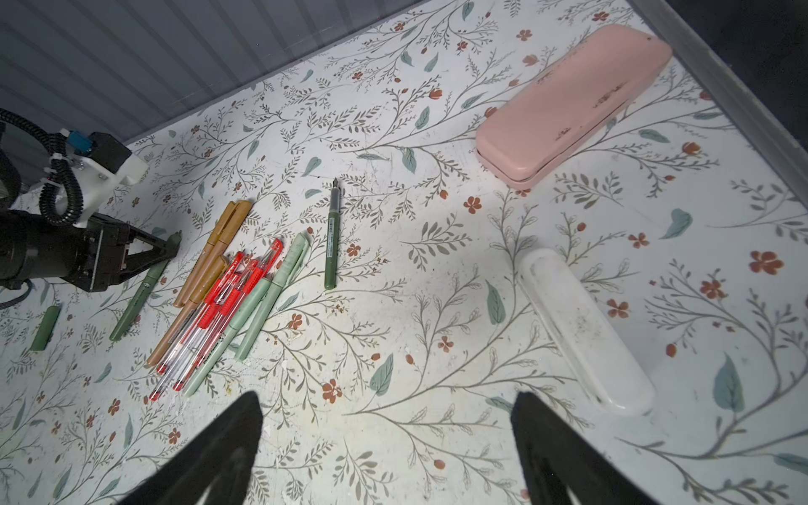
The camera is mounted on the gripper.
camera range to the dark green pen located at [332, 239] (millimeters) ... 303
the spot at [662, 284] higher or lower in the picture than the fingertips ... higher
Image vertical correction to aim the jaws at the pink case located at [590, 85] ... up
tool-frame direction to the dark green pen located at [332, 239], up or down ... down
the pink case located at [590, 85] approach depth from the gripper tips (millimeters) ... 217
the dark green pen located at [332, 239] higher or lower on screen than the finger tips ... higher
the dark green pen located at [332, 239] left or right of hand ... left
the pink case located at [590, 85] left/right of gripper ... right
